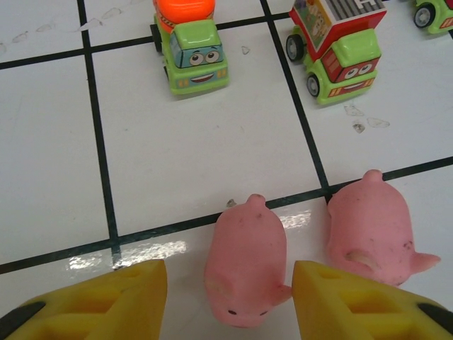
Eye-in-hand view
**What's the pink pig seen at (245, 263)'s width?**
3.0 centimetres.

**What is the longest dimension of the pink pig seen at (245, 263)?**
4.5 centimetres.

**Find the depth of the pink pig seen at (245, 263).**
10.0 centimetres.

